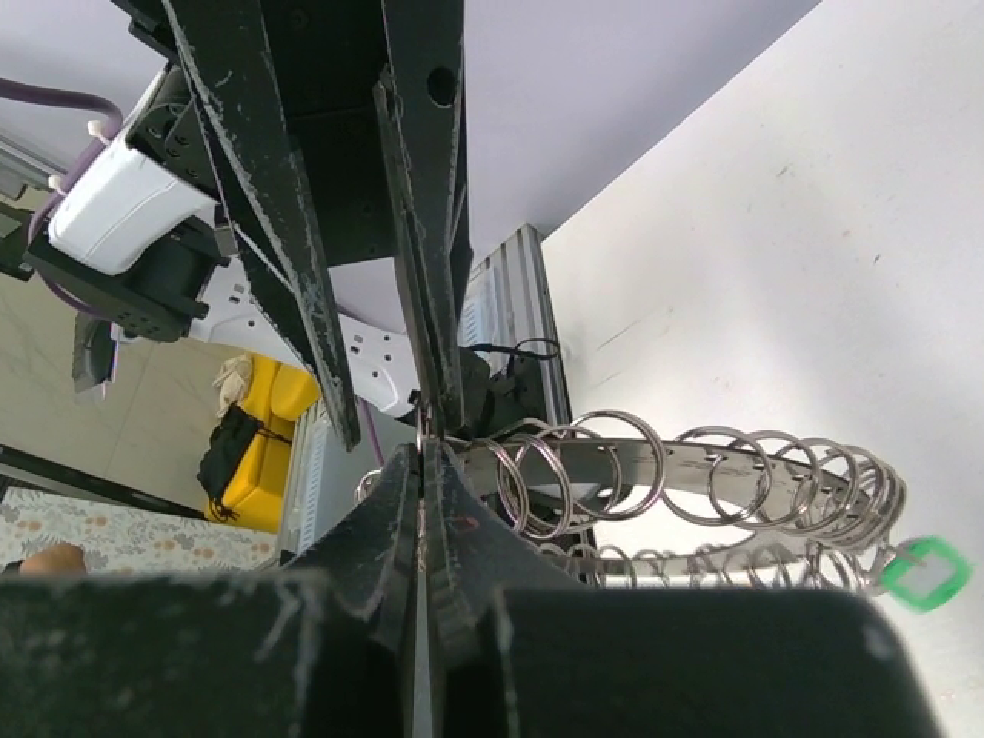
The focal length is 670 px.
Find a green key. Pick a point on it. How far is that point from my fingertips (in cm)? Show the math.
Where the fingertips would meet: pixel (423, 454), depth ~ 14.9 cm
Green key: pixel (924, 591), depth ~ 34.6 cm
Ahead = object depth - fingertip depth = 34.6 - 14.9 = 19.7 cm
Right of the fingertips ~ 26.2 cm
Down from the fingertips ~ 9.6 cm
Distance = sqrt(ahead**2 + right**2 + down**2) = sqrt(19.7**2 + 26.2**2 + 9.6**2) = 34.2 cm
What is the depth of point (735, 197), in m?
0.580
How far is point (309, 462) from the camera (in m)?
1.088
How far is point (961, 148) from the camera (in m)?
0.436
